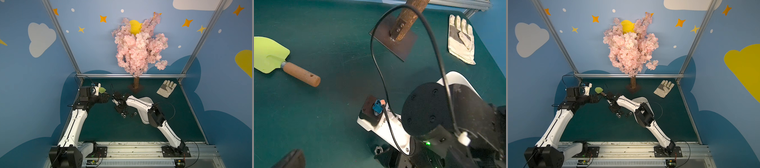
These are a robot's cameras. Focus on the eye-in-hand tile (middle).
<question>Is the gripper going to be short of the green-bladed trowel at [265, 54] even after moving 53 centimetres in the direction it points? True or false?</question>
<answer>false</answer>
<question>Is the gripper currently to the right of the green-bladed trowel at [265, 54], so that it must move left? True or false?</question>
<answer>true</answer>
